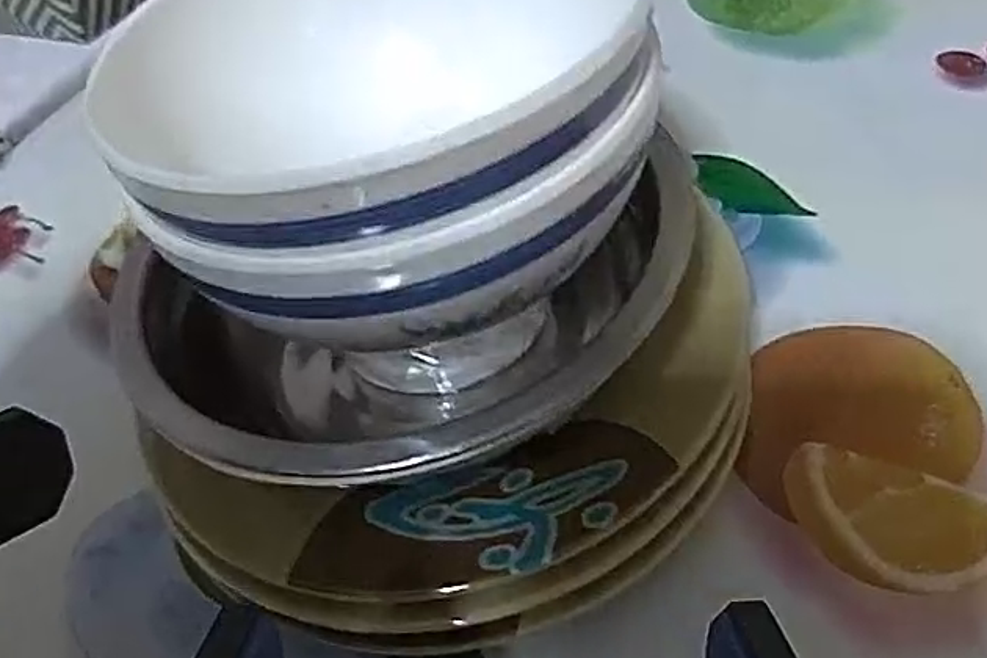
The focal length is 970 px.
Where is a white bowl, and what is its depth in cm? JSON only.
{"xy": [473, 270], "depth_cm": 15.8}
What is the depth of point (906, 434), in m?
0.216
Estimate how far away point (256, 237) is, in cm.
15.0
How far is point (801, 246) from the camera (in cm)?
26.3
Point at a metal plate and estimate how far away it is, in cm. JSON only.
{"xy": [256, 404], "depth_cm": 21.5}
